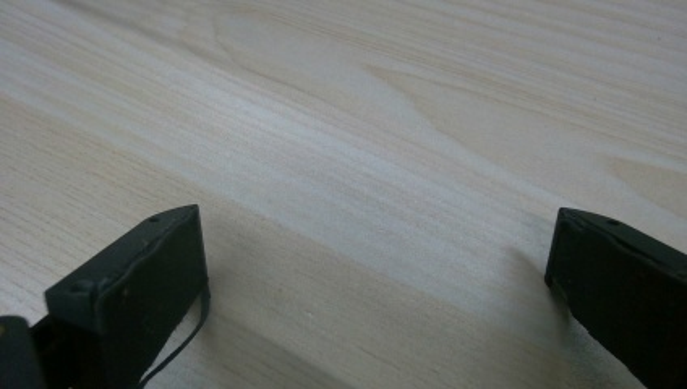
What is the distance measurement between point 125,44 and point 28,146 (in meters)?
0.053

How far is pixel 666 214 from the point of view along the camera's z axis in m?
0.106

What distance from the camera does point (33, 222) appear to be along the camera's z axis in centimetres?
10.6

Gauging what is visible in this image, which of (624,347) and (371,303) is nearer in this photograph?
(624,347)

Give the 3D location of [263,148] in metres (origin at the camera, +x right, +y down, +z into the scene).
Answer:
(-0.027, -0.015, 0.118)

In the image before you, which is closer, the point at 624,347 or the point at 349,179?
the point at 624,347

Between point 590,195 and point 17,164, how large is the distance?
0.607 feet

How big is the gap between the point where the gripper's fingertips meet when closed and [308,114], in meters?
0.042

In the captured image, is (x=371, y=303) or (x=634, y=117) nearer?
(x=371, y=303)

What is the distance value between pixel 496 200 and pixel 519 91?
0.155ft

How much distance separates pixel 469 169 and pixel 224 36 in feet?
0.358

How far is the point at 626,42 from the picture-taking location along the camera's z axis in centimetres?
13.9

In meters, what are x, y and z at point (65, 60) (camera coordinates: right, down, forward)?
(-0.109, -0.052, 0.137)

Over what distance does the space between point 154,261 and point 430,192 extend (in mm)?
78

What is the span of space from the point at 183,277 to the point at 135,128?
0.246 ft

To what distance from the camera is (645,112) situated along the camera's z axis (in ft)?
0.404

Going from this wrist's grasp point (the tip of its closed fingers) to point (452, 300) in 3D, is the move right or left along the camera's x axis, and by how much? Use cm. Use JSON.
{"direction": "right", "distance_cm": 2.1}

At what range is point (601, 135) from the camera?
4.69 inches

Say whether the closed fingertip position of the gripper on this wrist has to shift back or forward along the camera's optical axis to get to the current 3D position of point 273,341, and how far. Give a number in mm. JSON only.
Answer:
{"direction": "back", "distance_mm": 22}

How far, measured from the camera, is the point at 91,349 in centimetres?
5.0

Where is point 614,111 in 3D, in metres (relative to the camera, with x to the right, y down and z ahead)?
(0.096, -0.029, 0.124)

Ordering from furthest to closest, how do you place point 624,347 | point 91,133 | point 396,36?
point 396,36, point 91,133, point 624,347

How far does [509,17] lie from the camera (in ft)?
0.482

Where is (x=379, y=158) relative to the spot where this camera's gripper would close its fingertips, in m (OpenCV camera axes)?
(0.003, -0.018, 0.003)

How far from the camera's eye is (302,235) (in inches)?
4.07

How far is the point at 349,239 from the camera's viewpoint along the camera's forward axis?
0.103m

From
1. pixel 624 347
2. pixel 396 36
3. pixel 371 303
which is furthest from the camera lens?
pixel 396 36
